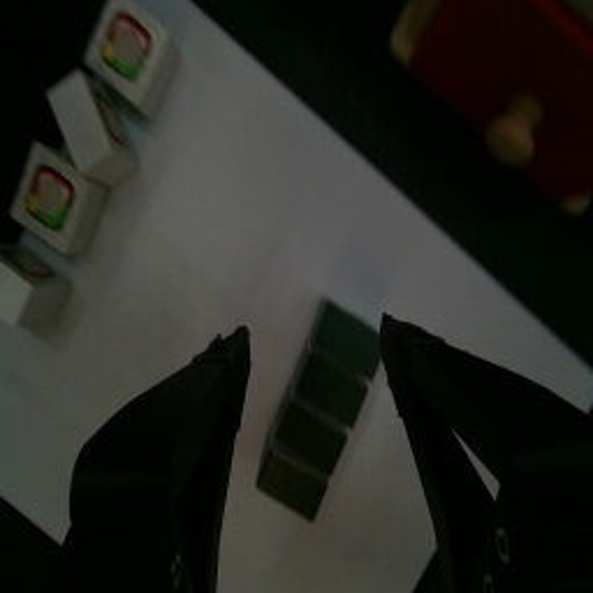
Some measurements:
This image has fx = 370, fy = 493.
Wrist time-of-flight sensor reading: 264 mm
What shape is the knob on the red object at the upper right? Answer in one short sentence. The knob is rounded.
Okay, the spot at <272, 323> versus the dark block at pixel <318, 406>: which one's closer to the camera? The dark block at pixel <318, 406>.
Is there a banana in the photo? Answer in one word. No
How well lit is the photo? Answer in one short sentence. The photo is dim and underexposed.
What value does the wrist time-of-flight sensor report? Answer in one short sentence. The wrist time-of-flight sensor reports 264 mm.
